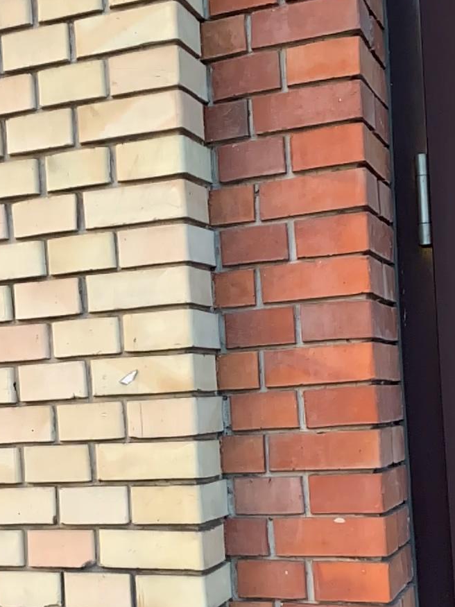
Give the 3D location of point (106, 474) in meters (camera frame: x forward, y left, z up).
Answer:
(1.77, 0.20, -0.28)

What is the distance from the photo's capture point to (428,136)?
2006 millimetres

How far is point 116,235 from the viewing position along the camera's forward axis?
1778mm

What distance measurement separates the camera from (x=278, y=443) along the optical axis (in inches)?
71.3

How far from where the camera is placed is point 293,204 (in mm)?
1823

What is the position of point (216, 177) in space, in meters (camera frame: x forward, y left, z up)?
(1.88, 0.02, 0.21)

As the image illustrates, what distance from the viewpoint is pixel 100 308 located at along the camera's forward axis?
5.85 feet

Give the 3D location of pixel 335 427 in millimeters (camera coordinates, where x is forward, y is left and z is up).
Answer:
(1785, -172, -200)

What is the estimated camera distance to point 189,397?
70.5 inches

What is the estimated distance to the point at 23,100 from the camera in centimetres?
185

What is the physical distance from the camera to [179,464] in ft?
5.74

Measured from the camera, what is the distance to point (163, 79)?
5.83 feet
